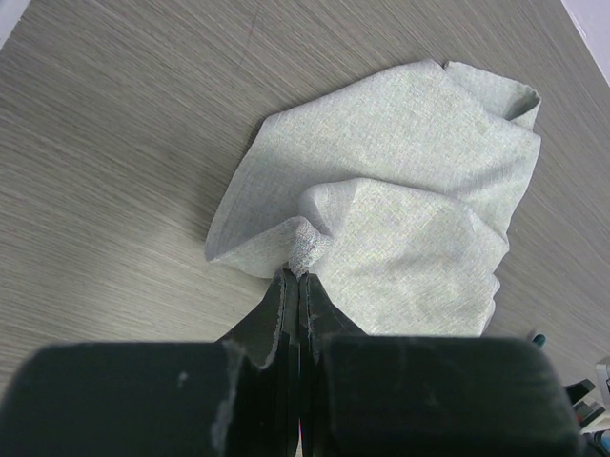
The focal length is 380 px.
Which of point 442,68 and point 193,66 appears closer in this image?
point 193,66

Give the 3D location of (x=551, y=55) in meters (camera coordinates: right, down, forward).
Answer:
(0.305, -0.218, 0.460)

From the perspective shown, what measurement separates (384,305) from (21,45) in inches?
13.49

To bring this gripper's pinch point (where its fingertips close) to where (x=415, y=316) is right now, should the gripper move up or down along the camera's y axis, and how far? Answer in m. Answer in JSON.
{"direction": "down", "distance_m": 0.072}

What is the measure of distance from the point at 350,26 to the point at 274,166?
0.456 feet

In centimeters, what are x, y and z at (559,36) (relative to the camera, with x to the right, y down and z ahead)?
(31.6, -24.2, 46.2)

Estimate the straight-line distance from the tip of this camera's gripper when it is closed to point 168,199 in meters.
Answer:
0.161

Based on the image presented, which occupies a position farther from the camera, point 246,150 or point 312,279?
point 246,150

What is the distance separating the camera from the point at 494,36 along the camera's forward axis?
407mm

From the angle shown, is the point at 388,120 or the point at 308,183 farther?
the point at 388,120

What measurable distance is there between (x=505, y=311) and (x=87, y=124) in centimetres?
52.1

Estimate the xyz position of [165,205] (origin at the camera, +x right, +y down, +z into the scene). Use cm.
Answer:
(-10.2, -1.8, 27.1)

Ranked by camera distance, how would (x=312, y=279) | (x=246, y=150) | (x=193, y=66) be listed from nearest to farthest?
(x=312, y=279) → (x=193, y=66) → (x=246, y=150)

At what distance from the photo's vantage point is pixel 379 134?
34.7cm

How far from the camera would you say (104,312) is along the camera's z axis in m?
0.263

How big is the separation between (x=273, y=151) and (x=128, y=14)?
13.3 cm

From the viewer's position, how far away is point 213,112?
0.277m

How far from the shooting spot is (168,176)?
0.882ft

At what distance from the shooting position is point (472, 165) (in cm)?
40.1

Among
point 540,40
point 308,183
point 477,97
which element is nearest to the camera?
point 308,183

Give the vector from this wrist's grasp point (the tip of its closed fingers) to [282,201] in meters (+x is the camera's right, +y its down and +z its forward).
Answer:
(-0.016, -0.043, 0.165)

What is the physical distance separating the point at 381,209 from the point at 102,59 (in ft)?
0.801

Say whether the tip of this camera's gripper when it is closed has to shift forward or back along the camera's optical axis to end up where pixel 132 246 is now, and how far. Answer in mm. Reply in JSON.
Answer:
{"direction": "forward", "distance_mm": 116}

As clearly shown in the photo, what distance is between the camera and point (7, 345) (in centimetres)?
23.9

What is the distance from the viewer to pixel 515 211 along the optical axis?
477 mm

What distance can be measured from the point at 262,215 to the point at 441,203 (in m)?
0.185

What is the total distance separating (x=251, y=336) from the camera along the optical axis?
79 millimetres
